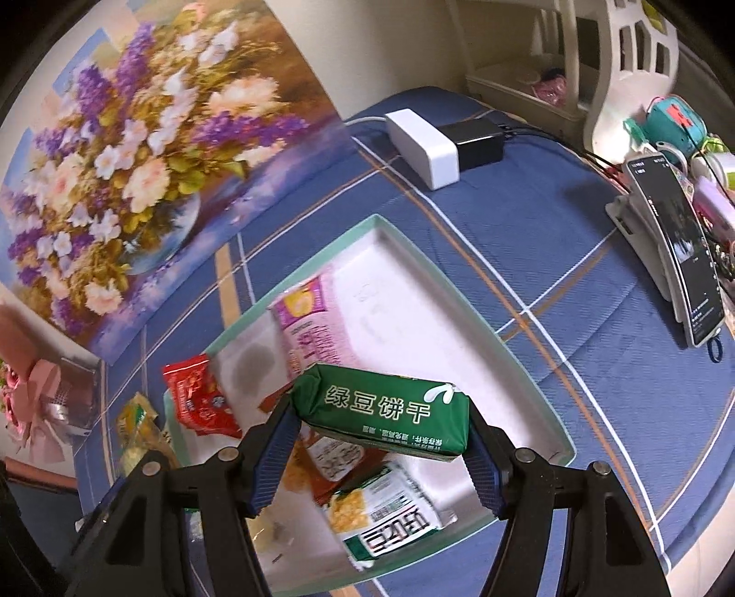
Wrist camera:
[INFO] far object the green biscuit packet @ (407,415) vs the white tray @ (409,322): The white tray
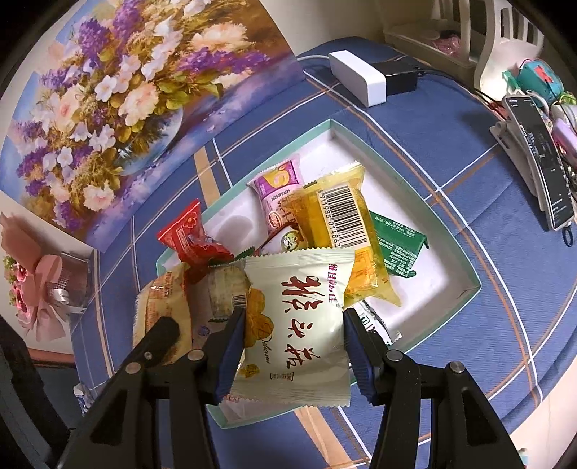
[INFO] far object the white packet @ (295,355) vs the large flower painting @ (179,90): The large flower painting
